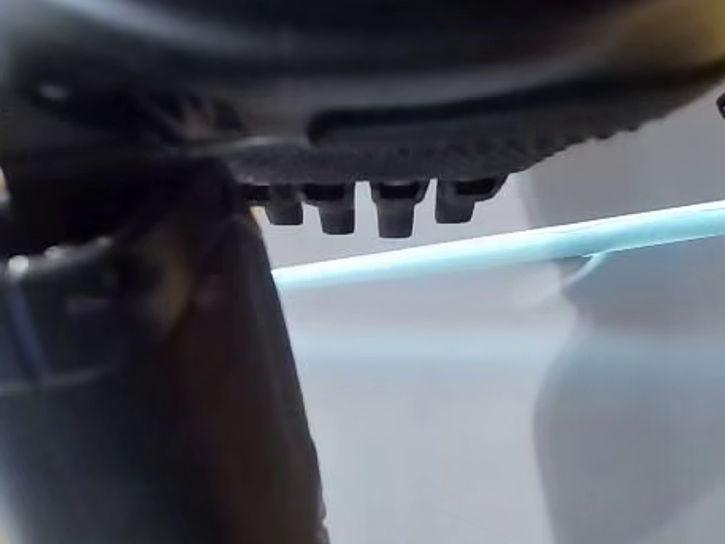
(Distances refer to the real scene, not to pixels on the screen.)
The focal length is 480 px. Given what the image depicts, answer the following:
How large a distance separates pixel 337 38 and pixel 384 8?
0.02 metres

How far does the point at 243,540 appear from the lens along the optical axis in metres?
0.06

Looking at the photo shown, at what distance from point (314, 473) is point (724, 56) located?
2.87 inches

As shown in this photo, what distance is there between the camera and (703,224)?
0.20 metres

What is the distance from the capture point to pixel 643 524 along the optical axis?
0.19 metres

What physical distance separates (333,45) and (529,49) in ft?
0.08

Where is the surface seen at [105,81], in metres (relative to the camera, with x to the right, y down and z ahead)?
(-0.026, -0.019, 0.047)

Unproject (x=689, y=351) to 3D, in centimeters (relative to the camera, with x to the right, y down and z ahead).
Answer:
(12.5, 3.1, 19.7)

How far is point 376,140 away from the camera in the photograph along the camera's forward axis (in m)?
0.07

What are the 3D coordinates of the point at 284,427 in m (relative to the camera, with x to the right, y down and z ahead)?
(-0.011, 0.022, 0.066)

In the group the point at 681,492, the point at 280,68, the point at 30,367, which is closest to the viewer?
the point at 30,367

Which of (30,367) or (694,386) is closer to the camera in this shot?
(30,367)

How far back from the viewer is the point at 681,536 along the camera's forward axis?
189mm

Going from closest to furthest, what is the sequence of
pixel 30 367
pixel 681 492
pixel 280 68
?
pixel 30 367 → pixel 280 68 → pixel 681 492

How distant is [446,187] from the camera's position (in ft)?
0.37

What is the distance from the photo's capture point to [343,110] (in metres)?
0.07

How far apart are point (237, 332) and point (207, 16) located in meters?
0.04

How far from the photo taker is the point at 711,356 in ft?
0.64

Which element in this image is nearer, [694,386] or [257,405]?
[257,405]

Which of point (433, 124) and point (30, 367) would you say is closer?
point (30, 367)

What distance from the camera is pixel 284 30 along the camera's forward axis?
66 mm
